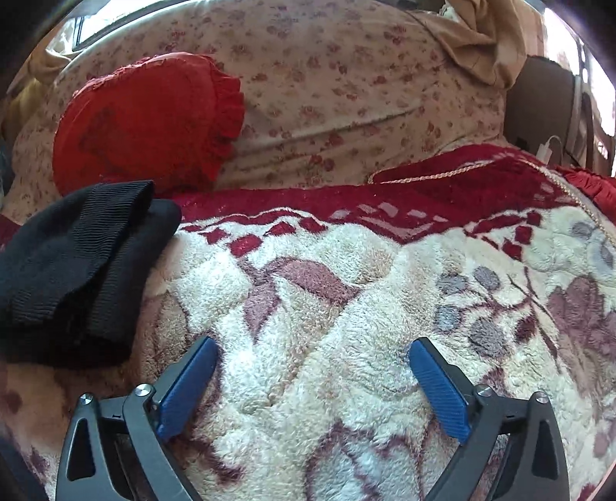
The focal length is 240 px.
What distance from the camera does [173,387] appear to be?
71 mm

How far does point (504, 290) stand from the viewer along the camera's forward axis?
13.5 centimetres

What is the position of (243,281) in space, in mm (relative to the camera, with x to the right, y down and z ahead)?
(-41, 5, 142)

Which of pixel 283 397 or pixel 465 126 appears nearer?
pixel 283 397

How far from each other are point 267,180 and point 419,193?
0.251m

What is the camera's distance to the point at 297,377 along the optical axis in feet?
0.322

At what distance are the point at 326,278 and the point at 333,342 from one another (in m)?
0.046

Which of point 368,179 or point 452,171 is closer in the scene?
point 452,171

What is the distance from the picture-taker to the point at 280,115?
355mm

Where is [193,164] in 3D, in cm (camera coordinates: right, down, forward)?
(-18.1, -16.9, 31.2)

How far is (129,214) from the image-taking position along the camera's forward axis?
0.345 ft

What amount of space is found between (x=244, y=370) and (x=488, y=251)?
222 millimetres

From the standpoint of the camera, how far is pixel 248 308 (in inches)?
4.98

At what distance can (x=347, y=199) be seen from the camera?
24.3cm

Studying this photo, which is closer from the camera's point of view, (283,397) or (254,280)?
(283,397)

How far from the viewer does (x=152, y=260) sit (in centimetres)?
12.2

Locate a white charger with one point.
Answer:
[546, 148]

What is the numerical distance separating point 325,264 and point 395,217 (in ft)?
0.355
